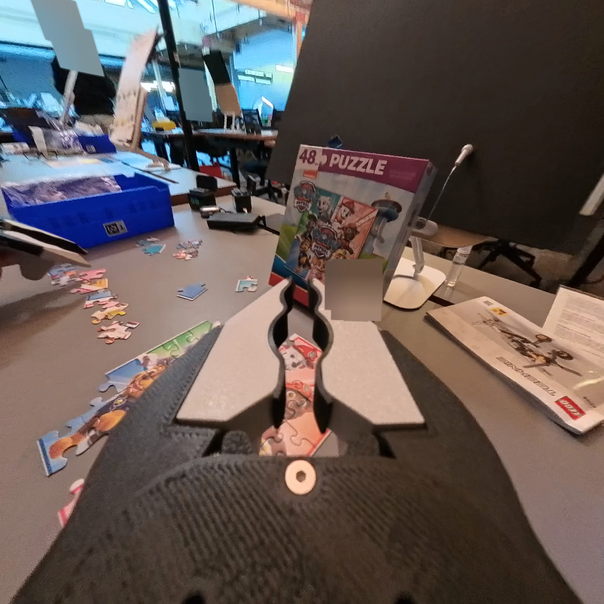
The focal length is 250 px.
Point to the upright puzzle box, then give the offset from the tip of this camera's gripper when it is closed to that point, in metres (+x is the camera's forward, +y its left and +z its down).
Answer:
(353,212), offset (0.162, -0.063, -0.097)

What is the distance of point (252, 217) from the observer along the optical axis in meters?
0.650

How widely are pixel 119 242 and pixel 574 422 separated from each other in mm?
799

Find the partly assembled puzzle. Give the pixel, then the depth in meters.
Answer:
(98,421), 0.247 meters

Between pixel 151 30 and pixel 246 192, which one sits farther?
pixel 151 30

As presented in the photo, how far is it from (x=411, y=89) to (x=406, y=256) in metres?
0.302

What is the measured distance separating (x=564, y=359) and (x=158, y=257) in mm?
676

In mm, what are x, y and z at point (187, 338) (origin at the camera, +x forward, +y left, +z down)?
(341, 155, 49)

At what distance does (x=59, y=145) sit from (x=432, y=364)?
221.6 cm

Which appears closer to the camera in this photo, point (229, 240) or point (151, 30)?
point (229, 240)

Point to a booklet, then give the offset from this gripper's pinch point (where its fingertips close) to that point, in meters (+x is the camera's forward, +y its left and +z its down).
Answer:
(522, 353), offset (0.166, -0.278, 0.079)

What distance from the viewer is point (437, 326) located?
37.0cm

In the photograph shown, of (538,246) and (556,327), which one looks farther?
(556,327)

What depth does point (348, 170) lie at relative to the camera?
312mm

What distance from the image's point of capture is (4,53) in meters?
4.220

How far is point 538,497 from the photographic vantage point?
0.203 meters

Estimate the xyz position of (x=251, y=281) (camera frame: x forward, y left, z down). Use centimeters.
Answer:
(46.1, 9.1, -3.7)

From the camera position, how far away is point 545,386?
27.5cm

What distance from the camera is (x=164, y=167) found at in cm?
119.3

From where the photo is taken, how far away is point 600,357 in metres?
0.324
